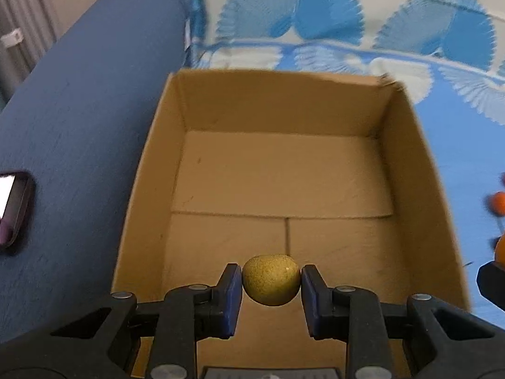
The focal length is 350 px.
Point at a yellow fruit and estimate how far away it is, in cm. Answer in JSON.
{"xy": [271, 280], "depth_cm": 14.1}
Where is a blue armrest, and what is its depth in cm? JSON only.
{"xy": [76, 124], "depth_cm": 32.2}
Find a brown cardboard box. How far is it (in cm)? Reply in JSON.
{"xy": [315, 168], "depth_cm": 44.4}
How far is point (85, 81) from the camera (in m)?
0.359
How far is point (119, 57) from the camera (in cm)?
40.1
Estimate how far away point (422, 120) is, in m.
0.539
